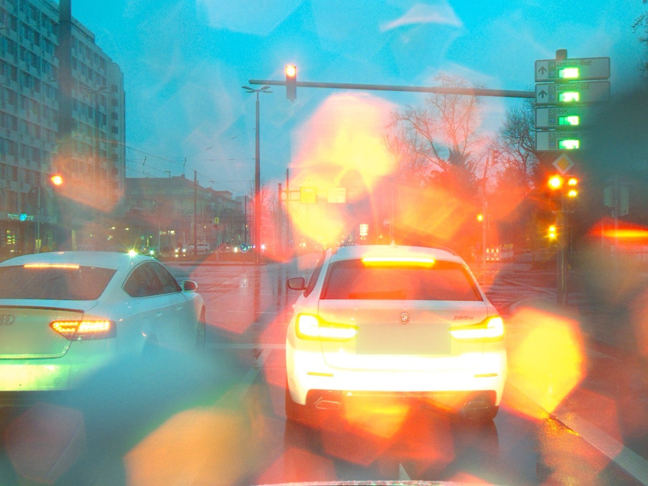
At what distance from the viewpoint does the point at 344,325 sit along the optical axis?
190 inches

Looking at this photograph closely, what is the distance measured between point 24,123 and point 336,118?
39.5 metres

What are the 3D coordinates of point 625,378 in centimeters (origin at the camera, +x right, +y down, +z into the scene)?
(360, 154, 764)

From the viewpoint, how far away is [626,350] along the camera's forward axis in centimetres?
922

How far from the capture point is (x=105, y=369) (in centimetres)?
527

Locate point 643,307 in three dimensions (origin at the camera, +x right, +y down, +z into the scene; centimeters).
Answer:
(761, 147, 1524)

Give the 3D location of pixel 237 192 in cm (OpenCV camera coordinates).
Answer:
(-582, -325, 4473)

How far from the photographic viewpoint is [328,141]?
226ft

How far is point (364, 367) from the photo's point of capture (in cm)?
481

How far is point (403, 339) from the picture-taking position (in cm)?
480

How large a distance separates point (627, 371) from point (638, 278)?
8757 mm

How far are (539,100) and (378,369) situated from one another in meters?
13.1

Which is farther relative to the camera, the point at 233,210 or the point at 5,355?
the point at 233,210

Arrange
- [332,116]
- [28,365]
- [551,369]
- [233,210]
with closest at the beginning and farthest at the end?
1. [551,369]
2. [28,365]
3. [233,210]
4. [332,116]

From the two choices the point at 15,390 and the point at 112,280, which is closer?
the point at 15,390

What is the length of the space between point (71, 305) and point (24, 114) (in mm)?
84696

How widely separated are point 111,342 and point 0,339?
2.57 feet

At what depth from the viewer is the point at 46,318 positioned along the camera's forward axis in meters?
5.15

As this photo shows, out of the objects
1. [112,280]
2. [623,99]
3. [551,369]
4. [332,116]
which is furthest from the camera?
[332,116]

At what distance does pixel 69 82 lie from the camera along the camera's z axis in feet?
60.5

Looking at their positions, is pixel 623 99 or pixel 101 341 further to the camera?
pixel 623 99

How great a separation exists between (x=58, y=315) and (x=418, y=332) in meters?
2.77

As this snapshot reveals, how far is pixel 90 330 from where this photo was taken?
5226 millimetres
